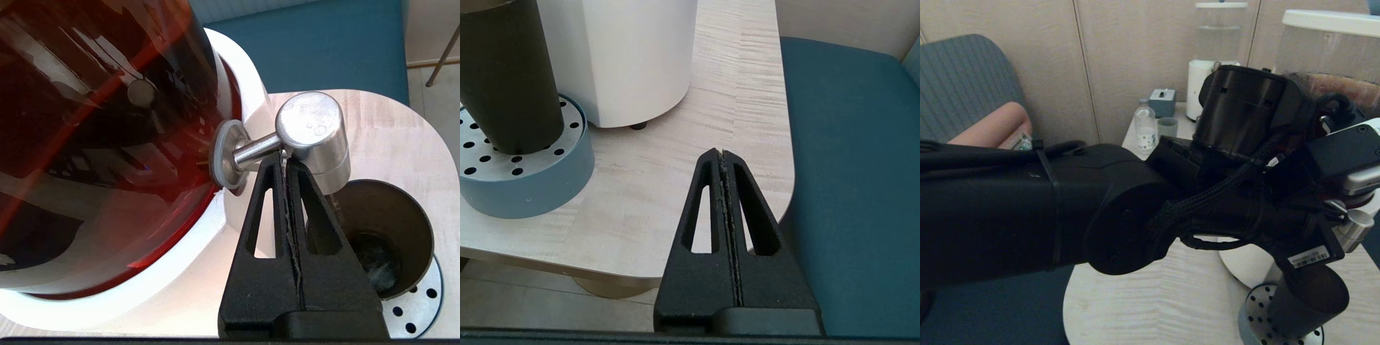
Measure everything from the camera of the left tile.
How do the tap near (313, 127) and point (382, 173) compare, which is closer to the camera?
The tap near (313, 127).
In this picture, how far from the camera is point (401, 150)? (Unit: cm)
36.7 cm.
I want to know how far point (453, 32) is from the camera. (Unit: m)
1.069 m.
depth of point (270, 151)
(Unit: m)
0.129 m.
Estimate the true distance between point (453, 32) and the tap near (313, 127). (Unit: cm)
132.7 cm.
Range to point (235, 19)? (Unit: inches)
44.7 in.
